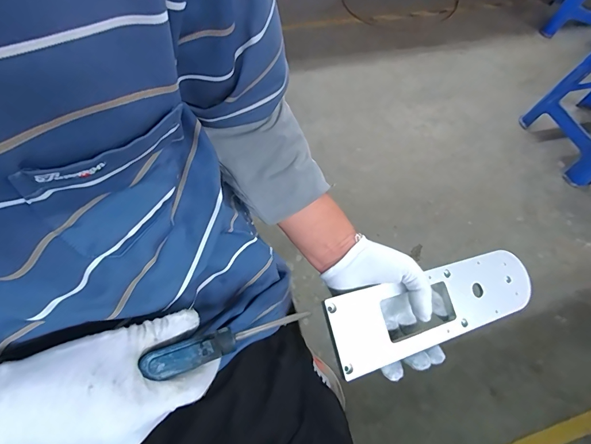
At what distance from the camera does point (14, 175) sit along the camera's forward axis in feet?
0.576

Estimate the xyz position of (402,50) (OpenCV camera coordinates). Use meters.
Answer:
(0.460, -0.734, 1.479)

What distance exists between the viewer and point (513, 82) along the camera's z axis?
1329mm

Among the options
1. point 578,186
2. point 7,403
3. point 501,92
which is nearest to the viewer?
point 7,403

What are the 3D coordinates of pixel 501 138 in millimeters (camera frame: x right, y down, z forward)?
(740, -301, 1240)

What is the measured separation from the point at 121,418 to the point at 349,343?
21.2cm

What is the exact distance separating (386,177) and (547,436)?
2.573 feet

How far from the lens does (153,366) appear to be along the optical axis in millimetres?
238

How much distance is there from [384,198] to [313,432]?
0.855m

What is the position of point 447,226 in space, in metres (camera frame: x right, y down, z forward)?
(0.475, 0.013, 1.077)

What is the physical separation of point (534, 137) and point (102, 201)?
55.52 inches

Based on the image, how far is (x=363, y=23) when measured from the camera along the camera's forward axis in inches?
61.00

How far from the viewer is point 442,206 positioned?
1113 millimetres

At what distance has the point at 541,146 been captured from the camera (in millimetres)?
1199

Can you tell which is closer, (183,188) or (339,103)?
(183,188)

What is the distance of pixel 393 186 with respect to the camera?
1135 millimetres

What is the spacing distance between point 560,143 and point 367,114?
0.654 m

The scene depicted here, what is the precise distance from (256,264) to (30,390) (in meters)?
0.224

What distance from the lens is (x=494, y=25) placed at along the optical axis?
1.521m

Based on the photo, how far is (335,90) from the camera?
4.352 feet

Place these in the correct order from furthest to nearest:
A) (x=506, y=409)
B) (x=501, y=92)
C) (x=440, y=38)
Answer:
(x=440, y=38) > (x=501, y=92) > (x=506, y=409)

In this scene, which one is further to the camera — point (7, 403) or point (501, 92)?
point (501, 92)

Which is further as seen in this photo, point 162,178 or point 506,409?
point 506,409
